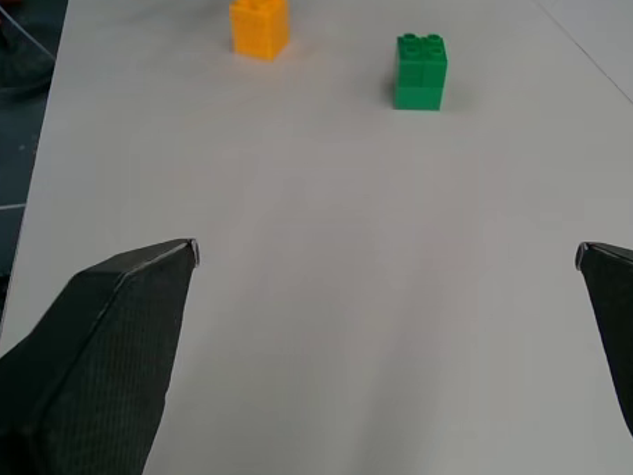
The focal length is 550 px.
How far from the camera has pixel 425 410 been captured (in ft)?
0.712

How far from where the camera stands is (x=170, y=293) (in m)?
0.091

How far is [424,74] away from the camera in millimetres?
323

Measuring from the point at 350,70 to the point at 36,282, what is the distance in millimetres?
233

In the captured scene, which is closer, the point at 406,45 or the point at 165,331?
the point at 165,331

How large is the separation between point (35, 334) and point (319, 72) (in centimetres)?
33.5

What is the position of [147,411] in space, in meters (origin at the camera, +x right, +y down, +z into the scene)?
(-0.024, 0.025, 0.080)

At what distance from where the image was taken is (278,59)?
385mm

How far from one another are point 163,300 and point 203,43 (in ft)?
1.155

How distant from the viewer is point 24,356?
0.062 metres

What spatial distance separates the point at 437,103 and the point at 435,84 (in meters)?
0.015

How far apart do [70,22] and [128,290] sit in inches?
16.69

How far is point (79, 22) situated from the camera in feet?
1.398

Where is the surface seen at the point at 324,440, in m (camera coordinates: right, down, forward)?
(0.003, 0.077, 0.210)

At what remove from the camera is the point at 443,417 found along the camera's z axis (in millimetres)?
215

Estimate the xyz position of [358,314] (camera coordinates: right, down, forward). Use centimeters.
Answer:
(1.9, 3.4, 24.7)

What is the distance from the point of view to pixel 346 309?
248 millimetres

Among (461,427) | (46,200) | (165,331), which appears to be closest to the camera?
(165,331)

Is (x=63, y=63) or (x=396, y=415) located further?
(x=63, y=63)

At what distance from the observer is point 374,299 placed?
25.1 cm

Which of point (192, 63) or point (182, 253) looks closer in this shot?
point (182, 253)

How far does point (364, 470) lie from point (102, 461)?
0.510 ft

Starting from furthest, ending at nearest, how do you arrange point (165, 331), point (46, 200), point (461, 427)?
point (46, 200) → point (461, 427) → point (165, 331)
